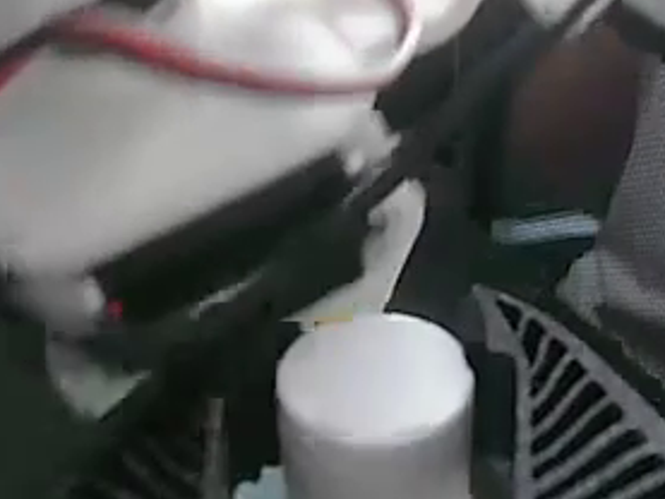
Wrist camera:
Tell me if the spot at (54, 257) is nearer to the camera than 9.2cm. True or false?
false
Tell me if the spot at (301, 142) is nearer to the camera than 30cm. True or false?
true
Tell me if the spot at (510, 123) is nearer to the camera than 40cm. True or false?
false
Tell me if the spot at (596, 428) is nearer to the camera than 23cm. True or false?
true
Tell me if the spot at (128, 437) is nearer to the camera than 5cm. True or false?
false
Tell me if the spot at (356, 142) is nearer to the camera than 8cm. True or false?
false
